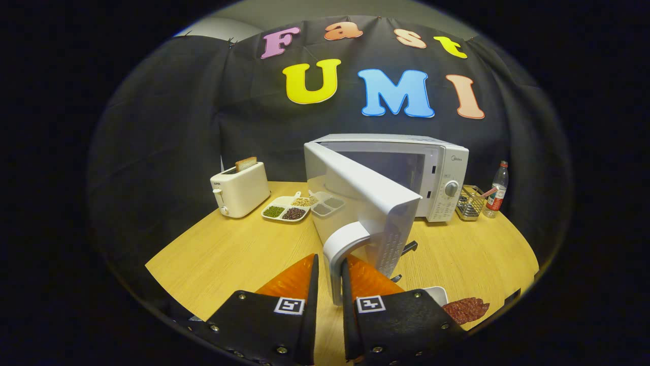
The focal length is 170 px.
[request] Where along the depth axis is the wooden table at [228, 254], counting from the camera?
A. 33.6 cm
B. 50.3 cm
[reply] A.
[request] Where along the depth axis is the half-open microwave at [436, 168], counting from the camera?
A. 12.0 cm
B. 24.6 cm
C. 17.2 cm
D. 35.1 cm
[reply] D.
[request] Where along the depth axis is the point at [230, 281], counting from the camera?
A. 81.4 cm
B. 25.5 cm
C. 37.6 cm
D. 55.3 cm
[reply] B.
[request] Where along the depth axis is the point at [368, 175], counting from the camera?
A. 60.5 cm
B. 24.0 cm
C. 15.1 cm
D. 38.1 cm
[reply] C.
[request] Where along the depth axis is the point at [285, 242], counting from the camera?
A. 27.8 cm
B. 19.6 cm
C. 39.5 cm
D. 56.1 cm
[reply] C.
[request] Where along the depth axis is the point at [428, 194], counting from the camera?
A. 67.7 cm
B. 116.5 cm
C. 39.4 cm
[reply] C.
